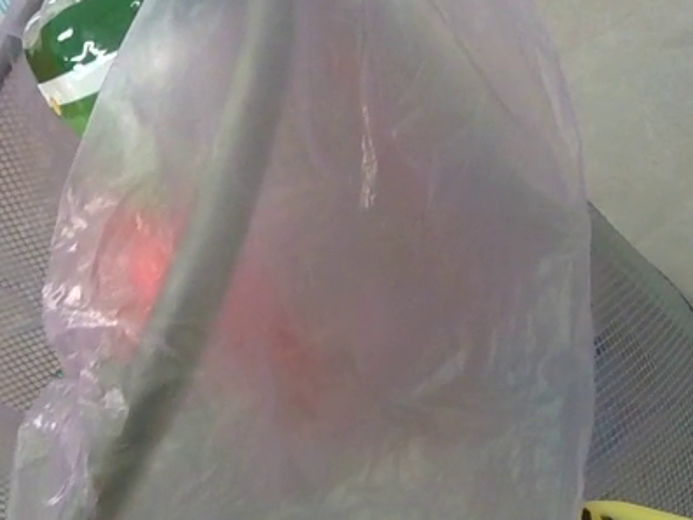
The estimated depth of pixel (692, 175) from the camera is 14.2 inches.
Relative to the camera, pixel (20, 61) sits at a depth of 11.2 inches.
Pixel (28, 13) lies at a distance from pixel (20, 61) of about 0.8 inches.
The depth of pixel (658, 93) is 15.5 inches.
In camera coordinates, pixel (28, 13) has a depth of 10.9 inches.
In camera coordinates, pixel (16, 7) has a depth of 10.9 inches.
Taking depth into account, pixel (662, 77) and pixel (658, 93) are 0.4 inches apart.
